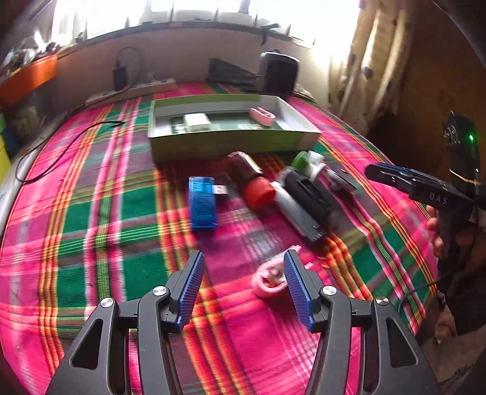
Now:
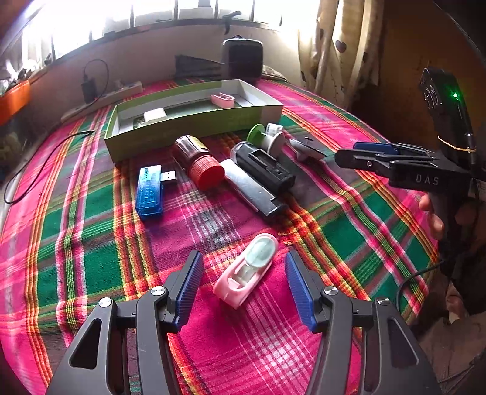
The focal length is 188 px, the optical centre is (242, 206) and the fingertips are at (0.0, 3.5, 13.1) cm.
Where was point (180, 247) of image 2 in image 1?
[234, 264]
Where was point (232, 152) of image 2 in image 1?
[279, 176]
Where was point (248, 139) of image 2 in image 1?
[294, 165]
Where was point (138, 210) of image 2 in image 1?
[192, 221]
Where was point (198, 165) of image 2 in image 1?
[255, 185]
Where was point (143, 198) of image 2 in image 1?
[198, 210]
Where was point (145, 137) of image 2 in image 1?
[194, 144]
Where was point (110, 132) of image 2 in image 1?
[151, 129]
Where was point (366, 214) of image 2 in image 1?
[384, 246]
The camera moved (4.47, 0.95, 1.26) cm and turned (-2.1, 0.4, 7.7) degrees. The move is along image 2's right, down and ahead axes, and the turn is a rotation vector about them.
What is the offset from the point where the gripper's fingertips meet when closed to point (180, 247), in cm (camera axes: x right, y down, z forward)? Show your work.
Same point in image 1: (234, 264)
Lens distortion: small
Corrected for the turn = (234, 264) rotated by (2.1, -0.4, -7.7) degrees = (240, 257)
Shift in x = 240 - 180 = 60 px
Pixels from centre = 240 - 242 = -2 px
Depth = (focal length * move right - pixels from centre * move ahead) / shift = (188 * 4.47 - (-2) * 1.26) / 60 = (840.36 - (-2.52)) / 60 = 842.88 / 60 = 14.0 cm
Right of the camera ~ -5.0 cm
Down from the camera ~ 3.3 cm
From the fingertips = (right, down, depth) - fingertips = (-5.0, 3.3, 14.0) - (0.0, 3.5, 13.1) = (-5.0, -0.2, 0.9) cm
Is that point where the fingertips would close? maybe
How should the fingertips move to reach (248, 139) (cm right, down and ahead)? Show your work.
Same point in image 1: (294, 165)
Lens distortion: small
Corrected for the turn = (294, 165) rotated by (2.1, -0.4, -7.7) degrees = (287, 151)
Shift in x = 287 - 248 = 39 px
Pixels from centre = 287 - 242 = 45 px
Depth = (focal length * move right - pixels from centre * move ahead) / shift = (188 * 4.47 - 45 * 1.26) / 39 = (840.36 - 56.7) / 39 = 783.66 / 39 = 20.1 cm
Right of the camera ~ 0.7 cm
Down from the camera ~ -7.5 cm
From the fingertips = (right, down, depth) - fingertips = (0.7, -7.5, 20.1) - (0.0, 3.5, 13.1) = (0.7, -11.0, 7.0) cm
Is that point where the fingertips would close? no
